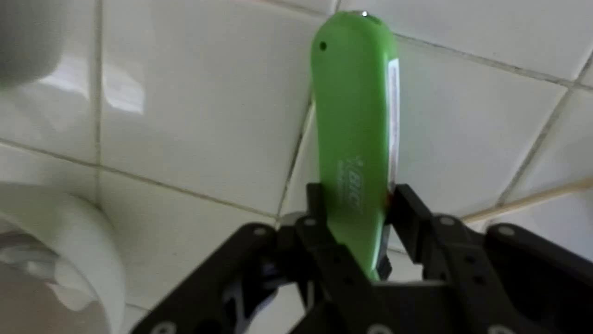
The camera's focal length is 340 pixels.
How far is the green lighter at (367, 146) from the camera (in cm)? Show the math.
True span ≈ 3.6 cm
Opposite edges: (318, 148), (398, 145)
Span in the image = √((398 − 318)² + (148 − 145)²) = 80 px
Distance from the camera = focal length × true span / span in the image = 340 × 3.6 / 80 = 15.3 cm
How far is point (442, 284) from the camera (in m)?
0.096
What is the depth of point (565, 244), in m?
0.192
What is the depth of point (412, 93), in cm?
16.5
